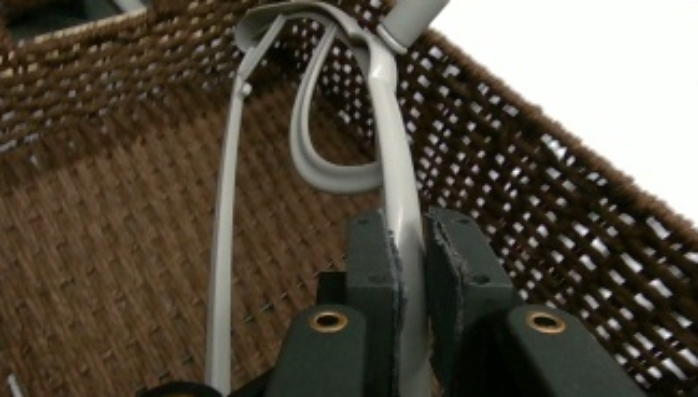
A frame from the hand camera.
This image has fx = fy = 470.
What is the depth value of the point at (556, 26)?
about 51.2 centimetres
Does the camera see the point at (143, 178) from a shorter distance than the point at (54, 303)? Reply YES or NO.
NO
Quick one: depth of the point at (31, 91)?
about 29.6 centimetres
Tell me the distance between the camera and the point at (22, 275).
about 26.4 centimetres
